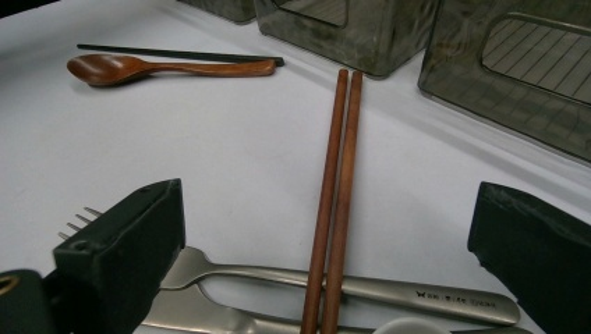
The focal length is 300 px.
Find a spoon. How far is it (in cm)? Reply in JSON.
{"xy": [103, 70], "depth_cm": 25.8}
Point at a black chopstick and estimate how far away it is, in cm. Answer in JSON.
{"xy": [200, 56], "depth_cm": 28.1}
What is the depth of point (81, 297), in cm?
5.4
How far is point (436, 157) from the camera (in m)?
0.173
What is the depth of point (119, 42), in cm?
32.9
